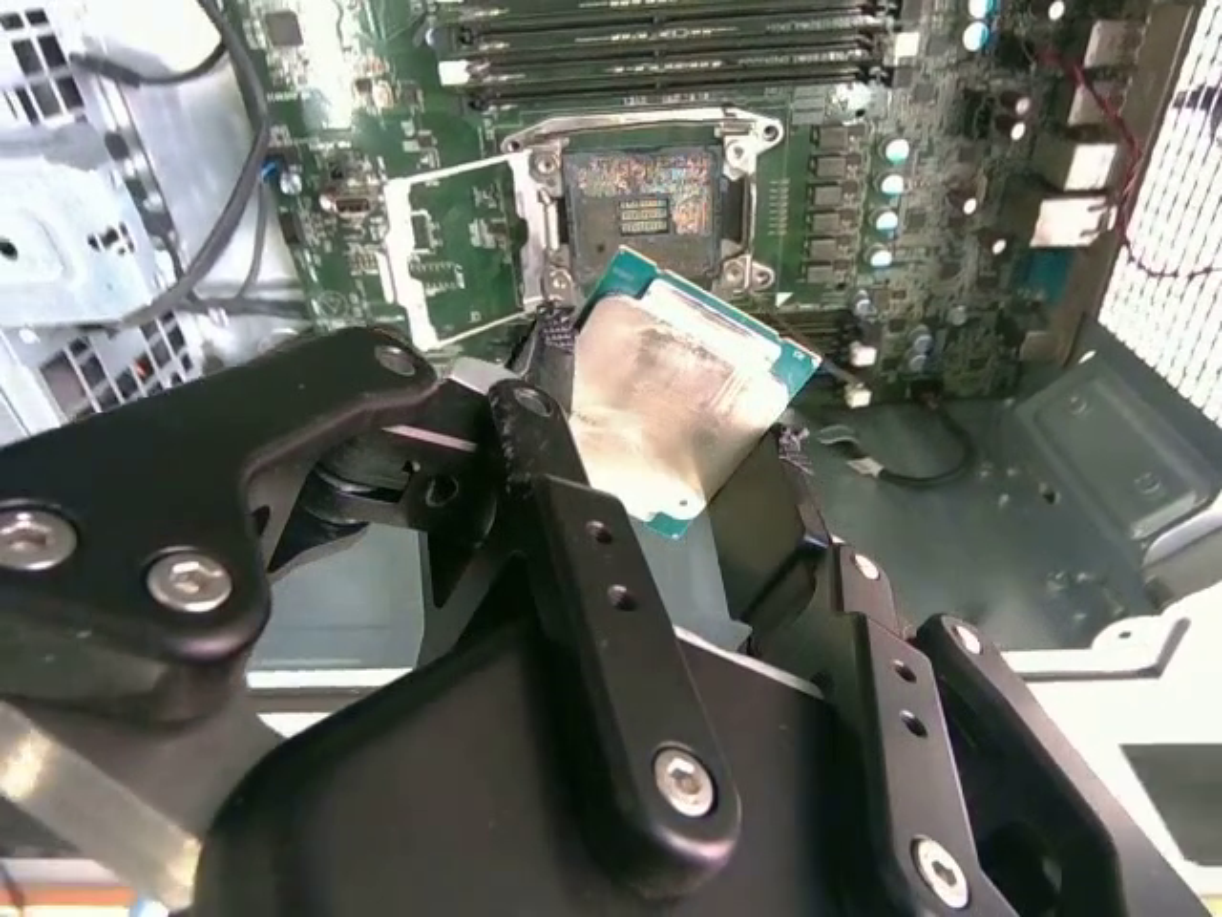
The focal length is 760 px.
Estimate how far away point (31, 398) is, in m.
0.254
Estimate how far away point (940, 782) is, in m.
0.078
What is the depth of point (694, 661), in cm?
8.5
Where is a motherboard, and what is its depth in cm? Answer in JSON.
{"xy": [881, 172], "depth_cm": 28.0}
